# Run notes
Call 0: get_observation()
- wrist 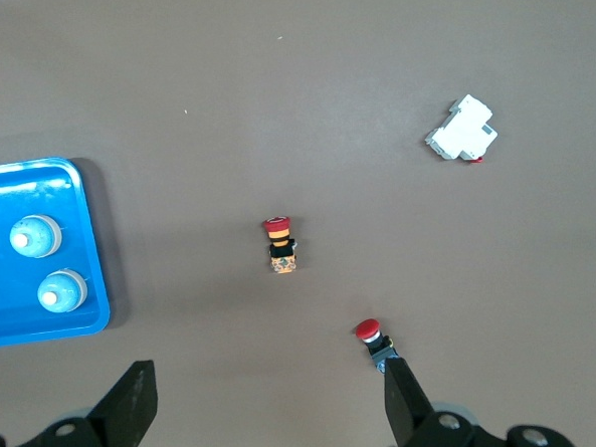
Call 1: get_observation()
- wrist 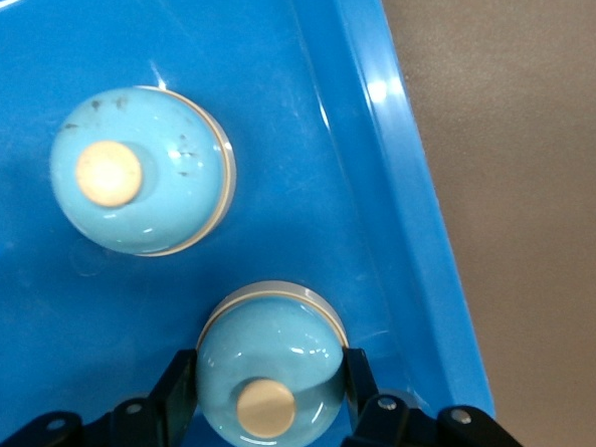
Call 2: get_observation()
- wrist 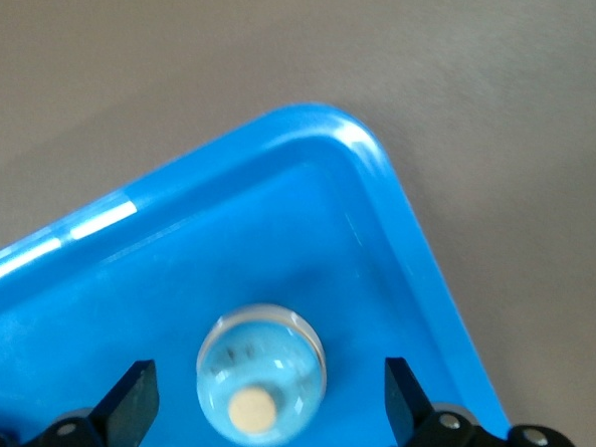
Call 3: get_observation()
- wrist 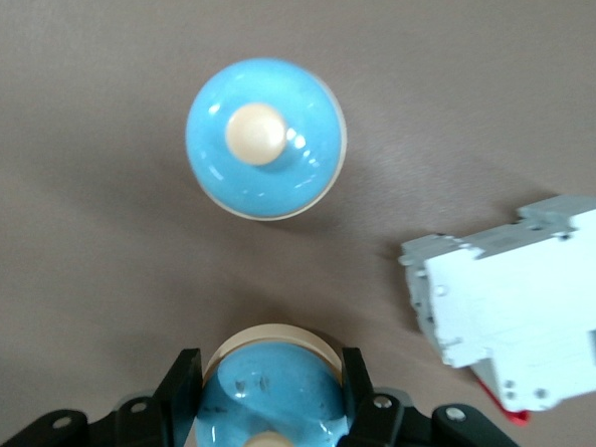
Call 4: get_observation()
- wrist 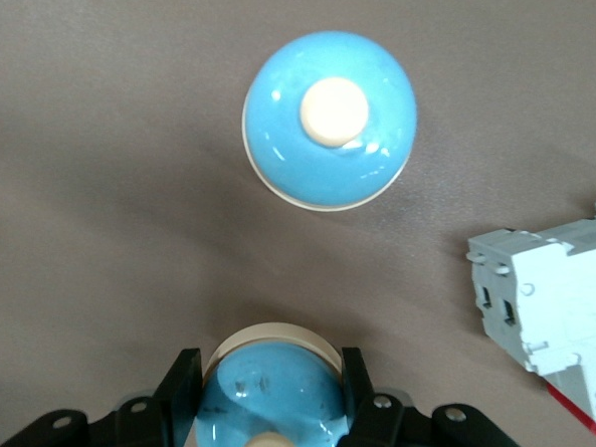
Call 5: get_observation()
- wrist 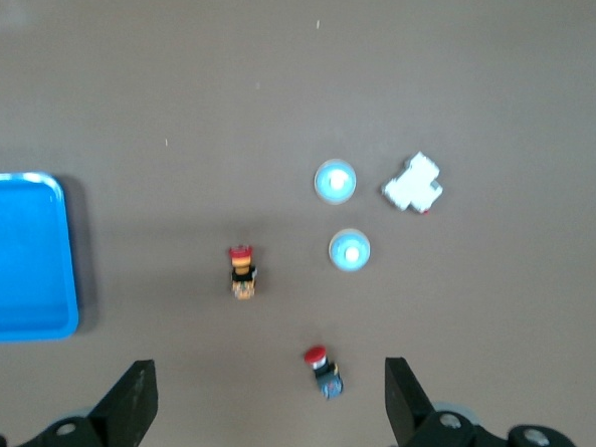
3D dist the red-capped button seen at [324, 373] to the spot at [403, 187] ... 31.9 centimetres
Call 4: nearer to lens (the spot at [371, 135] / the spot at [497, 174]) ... the spot at [371, 135]
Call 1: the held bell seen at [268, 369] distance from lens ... 13.0 centimetres
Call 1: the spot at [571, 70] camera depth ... 15.9 centimetres
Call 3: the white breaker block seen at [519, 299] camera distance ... 13.8 centimetres
